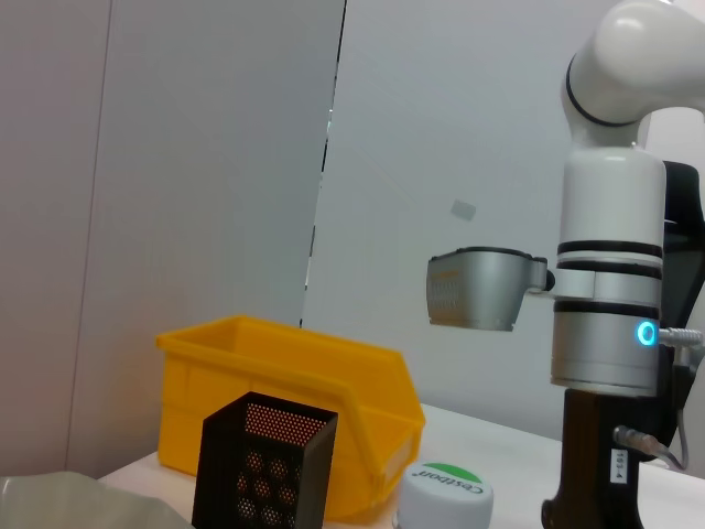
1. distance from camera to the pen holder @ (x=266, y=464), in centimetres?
42.1 cm
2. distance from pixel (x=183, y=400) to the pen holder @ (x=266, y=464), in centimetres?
18.2 cm
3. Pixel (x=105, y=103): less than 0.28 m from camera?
no
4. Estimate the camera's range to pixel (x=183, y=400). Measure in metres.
0.579 m
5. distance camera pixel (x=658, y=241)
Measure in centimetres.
36.1 cm
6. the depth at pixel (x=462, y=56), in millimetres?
849 mm
